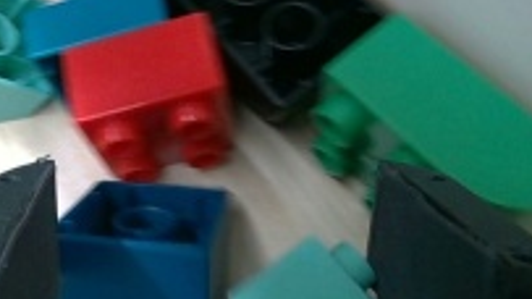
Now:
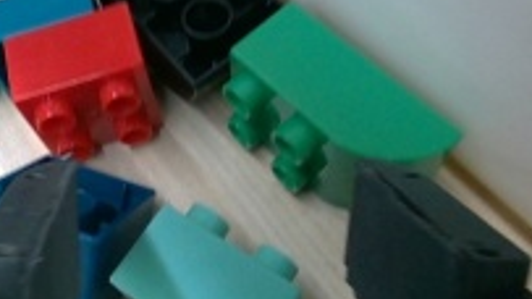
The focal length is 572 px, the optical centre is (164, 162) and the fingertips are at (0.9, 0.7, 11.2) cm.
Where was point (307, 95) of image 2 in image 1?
[416, 123]
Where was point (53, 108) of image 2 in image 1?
[121, 132]
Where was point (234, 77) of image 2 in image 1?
[327, 99]
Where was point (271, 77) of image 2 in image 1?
[372, 100]
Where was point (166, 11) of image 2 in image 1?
[243, 17]
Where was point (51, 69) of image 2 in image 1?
[117, 88]
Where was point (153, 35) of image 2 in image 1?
[230, 46]
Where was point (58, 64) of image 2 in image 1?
[126, 82]
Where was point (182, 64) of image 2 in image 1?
[265, 81]
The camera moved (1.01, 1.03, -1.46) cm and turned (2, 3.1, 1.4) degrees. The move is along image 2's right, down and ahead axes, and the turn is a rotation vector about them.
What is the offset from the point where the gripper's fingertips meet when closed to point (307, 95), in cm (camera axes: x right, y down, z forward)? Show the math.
In image 1: (416, 123)
Lens distortion: small
Without the rotation = (416, 123) rotated by (-2, -3.1, -1.4) degrees = (379, 138)
Disparity in x = 379 - 307 = 72 px
Pixels from centre = 379 - 164 = 215 px
Depth = (focal length * move right - pixels from centre * move ahead) / disparity = (572 * 1.01 - 215 * (-1.46)) / 72 = (577.72 - (-313.9)) / 72 = 891.62 / 72 = 12.4 cm
Right of the camera = (x - centre x) * depth / focal length = (307 - 164) * 12.4 / 572 = 3.1 cm
Down from the camera = (y - centre y) * depth / focal length = (95 - 162) * 12.4 / 572 = -1.5 cm
From the fingertips = (right, down, depth) - fingertips = (3.1, -1.5, 12.4) - (0.9, 0.7, 11.2) = (2.2, -2.2, 1.2) cm
Is that point where the fingertips would close? no
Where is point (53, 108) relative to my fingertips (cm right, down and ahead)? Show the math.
In image 1: (121, 132)
Lens distortion: small
Without the rotation = (121, 132) rotated by (-2, -3.1, -1.4) degrees = (89, 153)
Disparity in y = 153 - 108 = 45 px
Pixels from centre = 153 - 162 = -9 px
Depth = (focal length * move down - pixels from centre * move ahead) / disparity = (572 * 1.03 - (-9) * (-1.46)) / 45 = (589.16 - 13.14) / 45 = 576.02 / 45 = 12.8 cm
Right of the camera = (x - centre x) * depth / focal length = (53 - 164) * 12.8 / 572 = -2.5 cm
Down from the camera = (y - centre y) * depth / focal length = (108 - 162) * 12.8 / 572 = -1.2 cm
From the fingertips = (right, down, depth) - fingertips = (-2.5, -1.2, 12.8) - (0.9, 0.7, 11.2) = (-3.4, -1.9, 1.6) cm
Is that point where the fingertips would close? no
